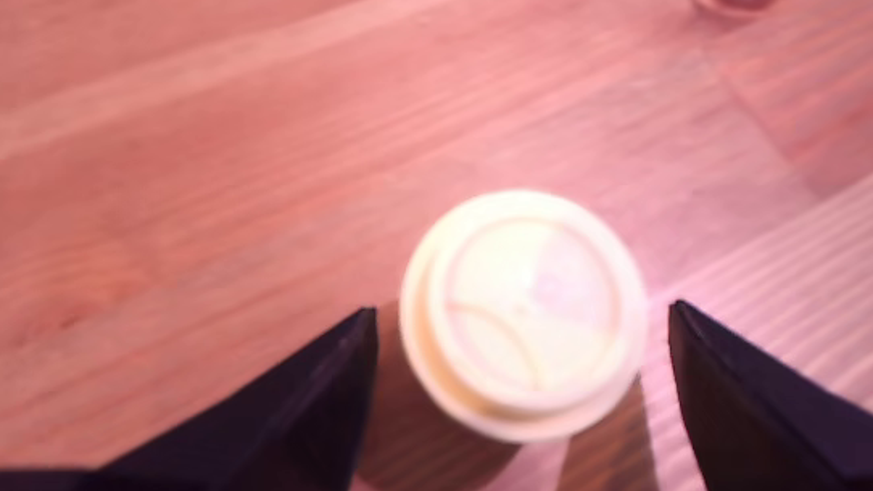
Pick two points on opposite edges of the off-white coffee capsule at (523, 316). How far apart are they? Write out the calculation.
Real span ~ 3.7 cm
Edge pixels: (523, 190), (523, 443)
Apparent span = 443 - 190 = 253 px
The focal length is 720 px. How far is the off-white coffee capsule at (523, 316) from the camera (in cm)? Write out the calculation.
Depth = focal length * real span / apparent span = 720 * 3.7 / 253 = 10.5 cm
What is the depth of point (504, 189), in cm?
15.7
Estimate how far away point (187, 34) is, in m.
0.17
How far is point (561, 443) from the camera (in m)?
0.14
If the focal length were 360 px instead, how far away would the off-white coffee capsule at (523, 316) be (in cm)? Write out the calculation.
Depth = focal length * real span / apparent span = 360 * 3.7 / 253 = 5.3 cm
